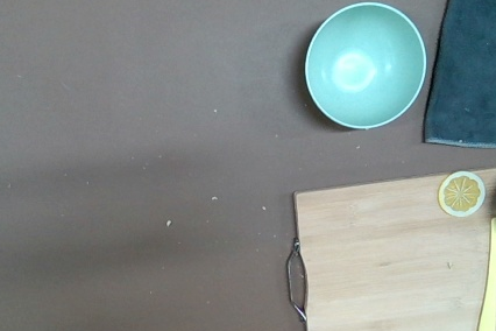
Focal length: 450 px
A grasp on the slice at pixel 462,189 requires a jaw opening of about 5.9 centimetres.
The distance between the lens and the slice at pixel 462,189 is 55.8 centimetres.
